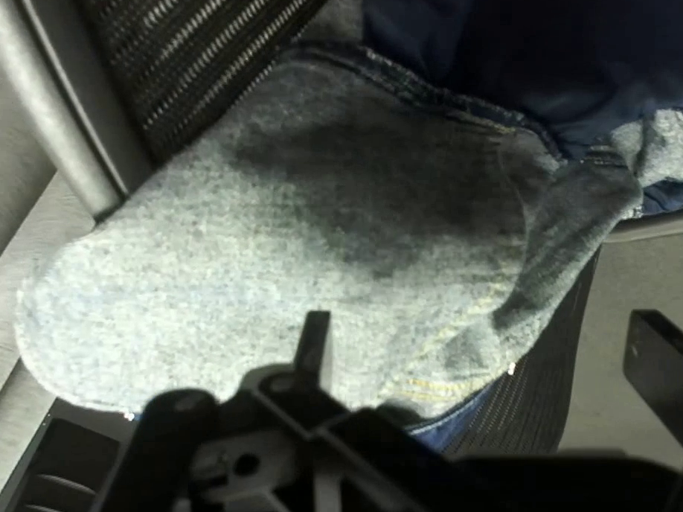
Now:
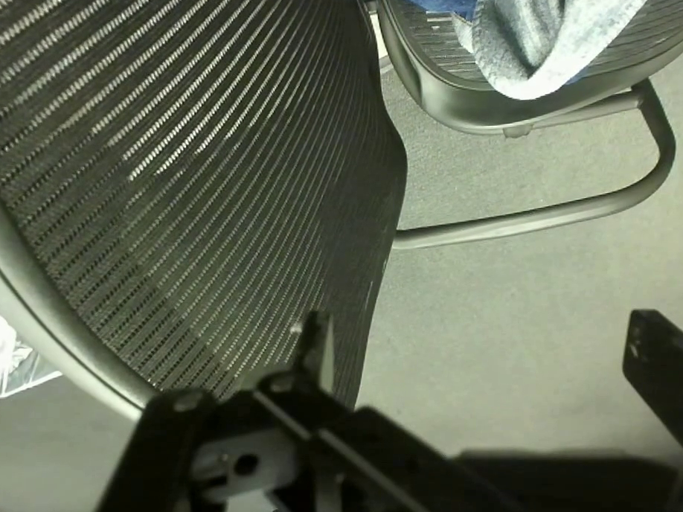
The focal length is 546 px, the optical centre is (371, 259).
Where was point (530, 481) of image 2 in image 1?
on the gripper
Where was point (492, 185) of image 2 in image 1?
out of view
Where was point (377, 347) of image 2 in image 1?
hidden
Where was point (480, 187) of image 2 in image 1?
out of view
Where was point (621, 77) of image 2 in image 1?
out of view
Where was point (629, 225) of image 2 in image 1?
out of view
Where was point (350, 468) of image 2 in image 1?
on the gripper
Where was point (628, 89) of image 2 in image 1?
out of view
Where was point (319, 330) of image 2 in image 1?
on the gripper
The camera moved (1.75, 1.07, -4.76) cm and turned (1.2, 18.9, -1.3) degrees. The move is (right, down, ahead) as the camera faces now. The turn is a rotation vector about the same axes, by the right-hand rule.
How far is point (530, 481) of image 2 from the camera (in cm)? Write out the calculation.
Same point in image 1: it moves with the camera, so can't triangulate
Depth: about 8.9 cm
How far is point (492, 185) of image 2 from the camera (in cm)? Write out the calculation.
Same point in image 1: out of view, so can't triangulate
Depth: about 154.8 cm
